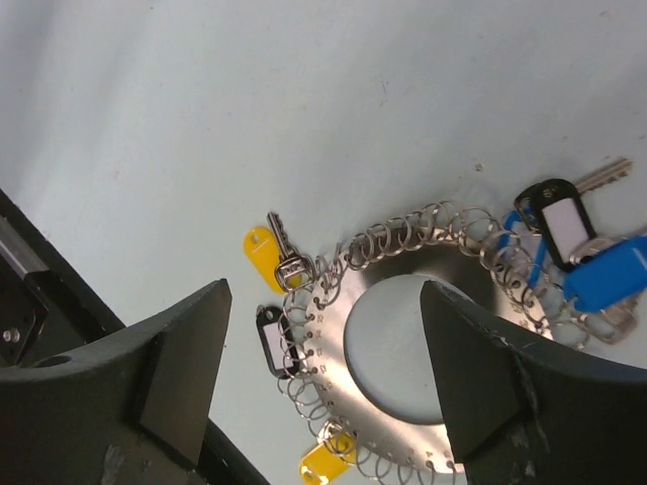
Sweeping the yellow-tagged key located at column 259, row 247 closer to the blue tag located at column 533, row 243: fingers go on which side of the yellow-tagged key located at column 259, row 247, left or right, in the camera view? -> left
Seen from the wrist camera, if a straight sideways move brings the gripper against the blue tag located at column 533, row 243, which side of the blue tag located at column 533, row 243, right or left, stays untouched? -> right
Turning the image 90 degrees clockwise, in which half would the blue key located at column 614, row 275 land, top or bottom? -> bottom
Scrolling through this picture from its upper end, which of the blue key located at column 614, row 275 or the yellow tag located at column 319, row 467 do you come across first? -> the blue key
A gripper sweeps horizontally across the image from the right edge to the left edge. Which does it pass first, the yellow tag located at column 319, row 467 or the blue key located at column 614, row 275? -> the blue key
